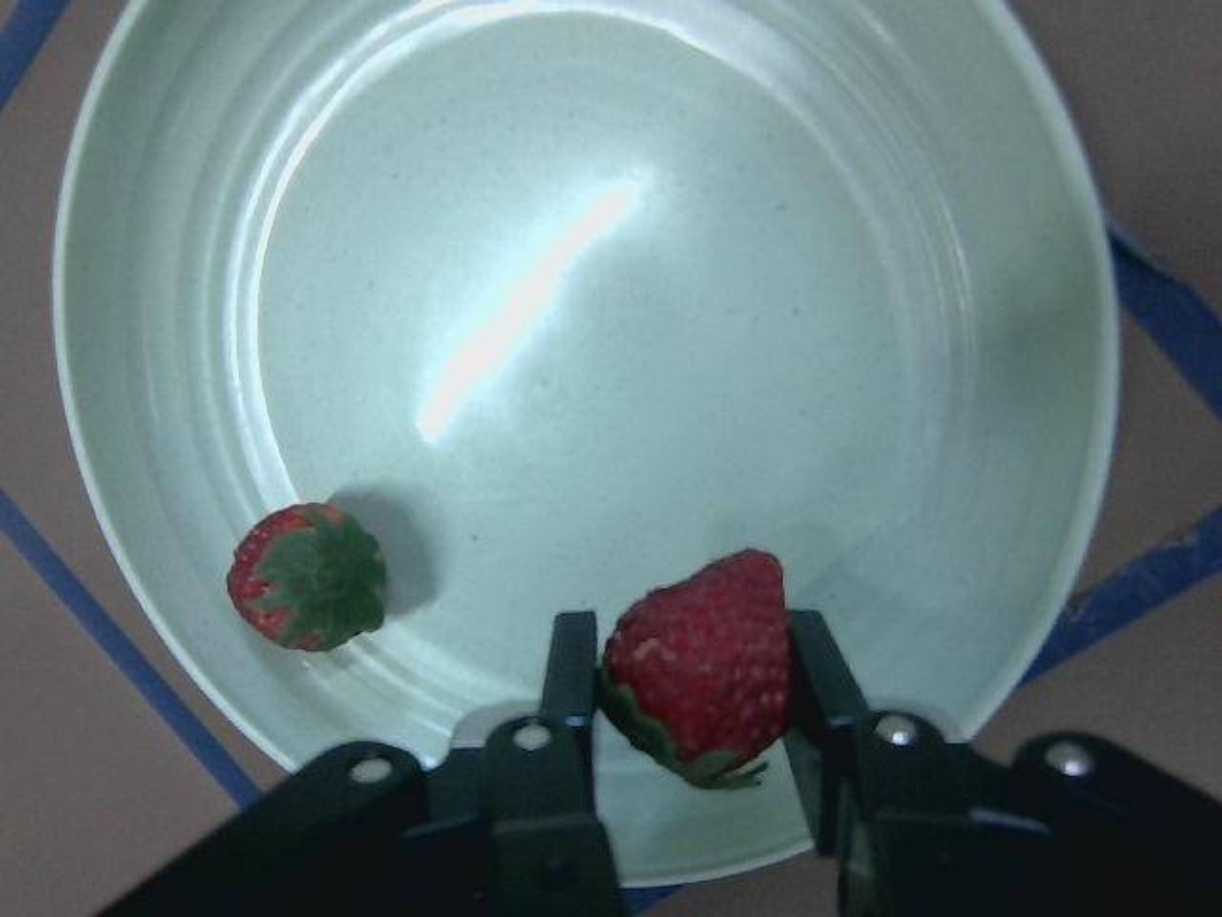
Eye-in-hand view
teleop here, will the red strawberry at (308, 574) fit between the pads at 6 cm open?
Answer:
yes
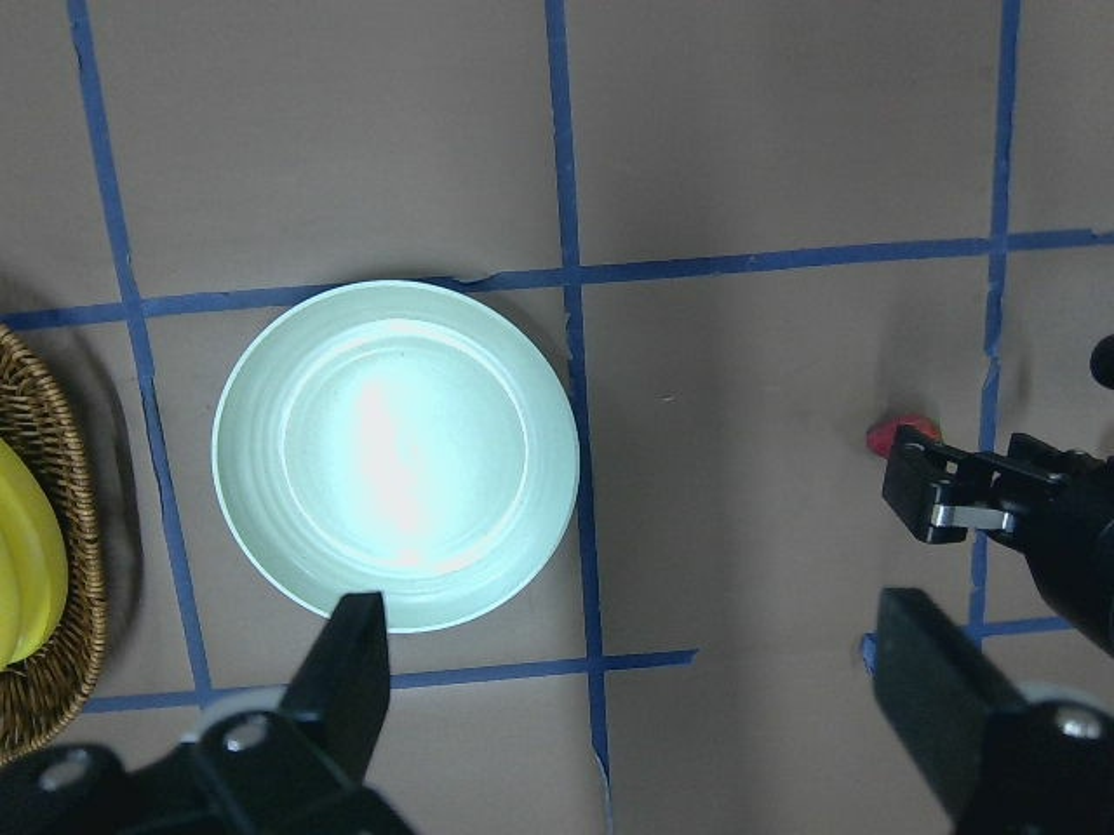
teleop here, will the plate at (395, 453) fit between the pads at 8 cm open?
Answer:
no
